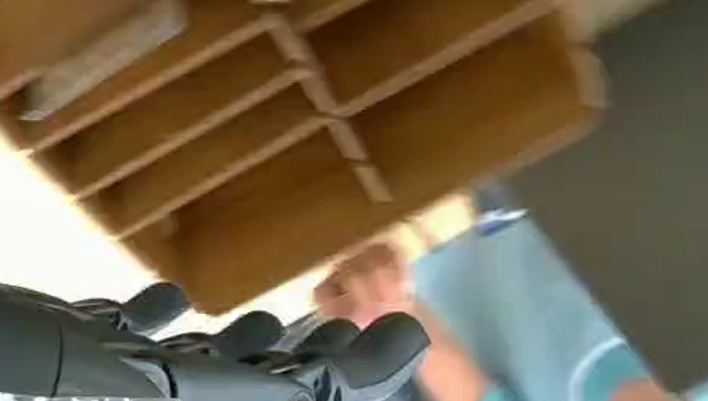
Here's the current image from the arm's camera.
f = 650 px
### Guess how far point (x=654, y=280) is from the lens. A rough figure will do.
About 13 inches.

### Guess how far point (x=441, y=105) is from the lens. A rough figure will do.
About 12 inches.

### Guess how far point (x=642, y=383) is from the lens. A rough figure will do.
About 34 inches.

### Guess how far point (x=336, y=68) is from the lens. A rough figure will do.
About 10 inches.

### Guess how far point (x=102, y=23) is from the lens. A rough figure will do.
About 8 inches.

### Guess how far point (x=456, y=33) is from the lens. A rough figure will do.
About 10 inches.

